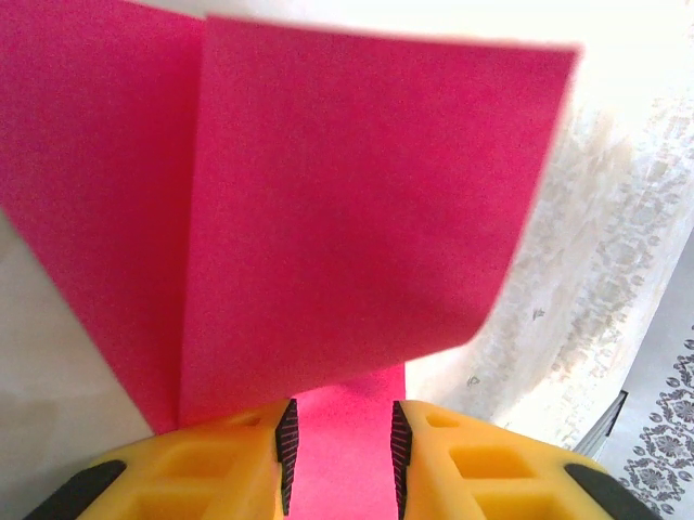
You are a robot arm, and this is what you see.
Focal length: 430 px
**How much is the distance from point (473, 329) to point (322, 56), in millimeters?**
109mm.

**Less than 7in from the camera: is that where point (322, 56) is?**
Yes.

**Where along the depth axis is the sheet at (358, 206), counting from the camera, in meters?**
0.085m.

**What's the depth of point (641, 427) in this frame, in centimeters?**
61.1cm.

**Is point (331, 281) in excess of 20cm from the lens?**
No.

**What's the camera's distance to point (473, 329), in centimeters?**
14.8cm.

